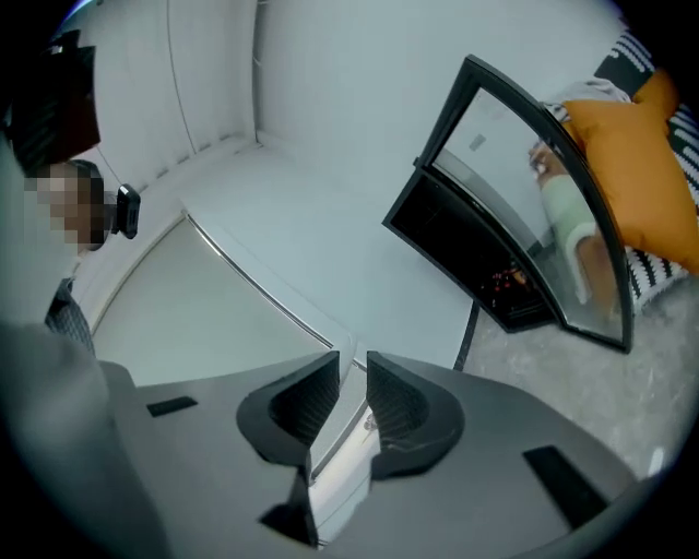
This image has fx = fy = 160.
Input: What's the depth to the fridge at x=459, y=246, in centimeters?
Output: The camera is 82.4 cm from the fridge at x=459, y=246.
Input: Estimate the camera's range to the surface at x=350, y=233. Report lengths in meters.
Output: About 1.095 m.
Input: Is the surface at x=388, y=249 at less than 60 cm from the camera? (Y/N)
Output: N.
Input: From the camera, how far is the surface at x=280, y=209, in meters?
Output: Roughly 1.058 m.
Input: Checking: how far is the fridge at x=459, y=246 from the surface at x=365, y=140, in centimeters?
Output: Around 87.9 cm, point to point.
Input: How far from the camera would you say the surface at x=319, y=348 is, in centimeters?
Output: The depth is 86.9 cm.
